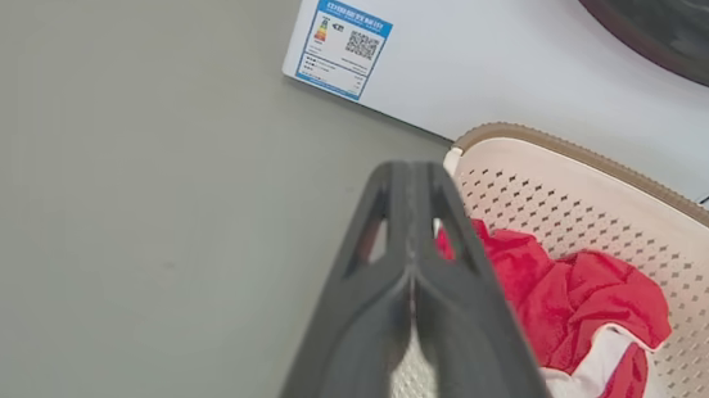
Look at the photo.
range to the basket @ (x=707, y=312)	54 cm.
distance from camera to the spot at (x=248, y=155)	60 cm.
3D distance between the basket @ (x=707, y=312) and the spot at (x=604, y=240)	10 cm.
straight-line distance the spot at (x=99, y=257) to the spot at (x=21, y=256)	5 cm.
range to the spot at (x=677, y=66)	46 cm.
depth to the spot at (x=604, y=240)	57 cm.
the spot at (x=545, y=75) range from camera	54 cm.
